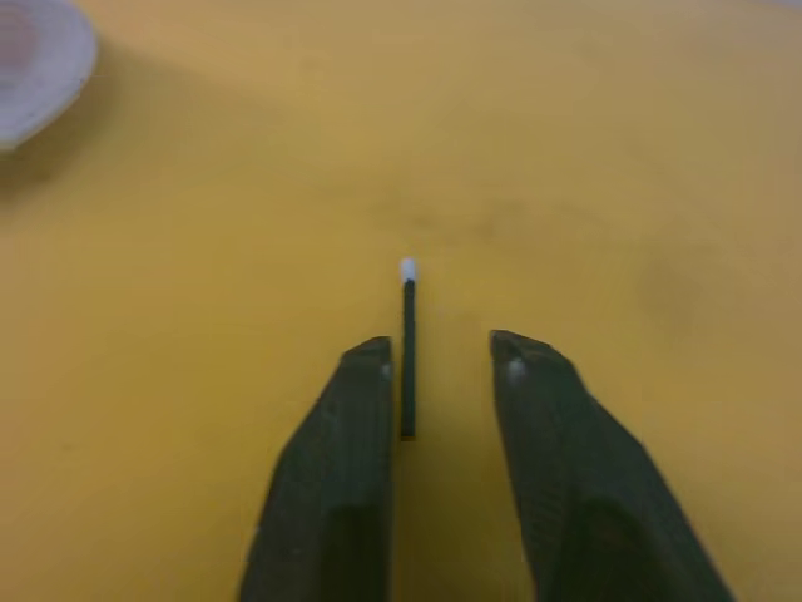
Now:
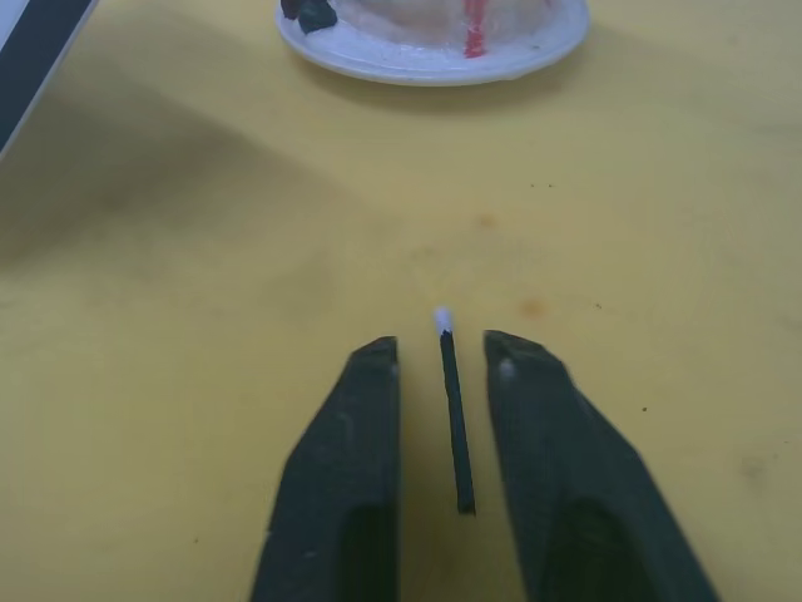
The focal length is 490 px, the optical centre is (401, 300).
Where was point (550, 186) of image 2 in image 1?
out of view
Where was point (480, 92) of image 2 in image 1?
out of view
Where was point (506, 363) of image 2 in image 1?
on the gripper
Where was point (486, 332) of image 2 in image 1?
moved
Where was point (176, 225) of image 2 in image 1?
out of view
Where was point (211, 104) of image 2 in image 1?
out of view
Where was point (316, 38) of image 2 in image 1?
out of view
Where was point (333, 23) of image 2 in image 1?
out of view
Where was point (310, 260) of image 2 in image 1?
out of view
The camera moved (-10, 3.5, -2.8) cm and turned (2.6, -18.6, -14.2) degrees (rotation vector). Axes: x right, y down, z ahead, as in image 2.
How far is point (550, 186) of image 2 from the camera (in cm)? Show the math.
Same point in image 1: out of view, so can't triangulate
Depth by eye ≈ 13.9 cm
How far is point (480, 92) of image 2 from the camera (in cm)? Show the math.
Same point in image 1: out of view, so can't triangulate
Depth by eye ≈ 17.1 cm
